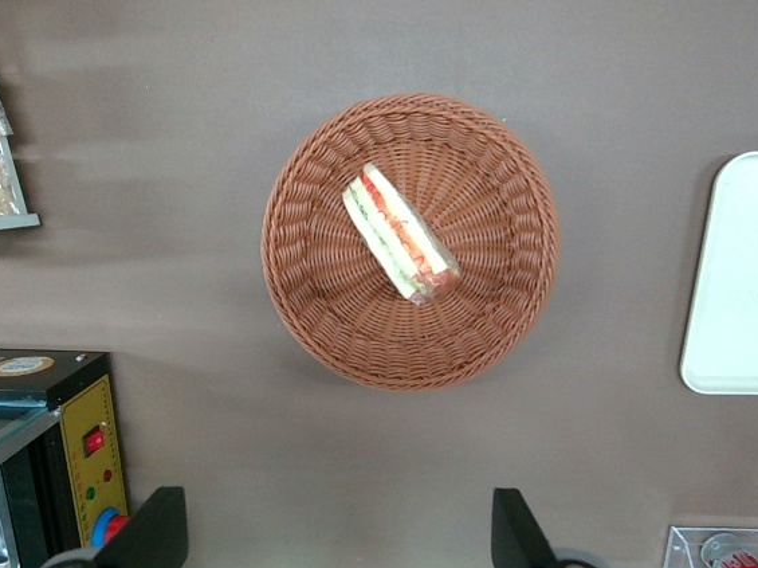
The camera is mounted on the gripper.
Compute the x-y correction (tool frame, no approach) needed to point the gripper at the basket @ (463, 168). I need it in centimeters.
9.8 centimetres to the right / 15.3 centimetres up.
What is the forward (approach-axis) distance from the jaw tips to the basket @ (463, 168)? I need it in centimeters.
40.1 centimetres.
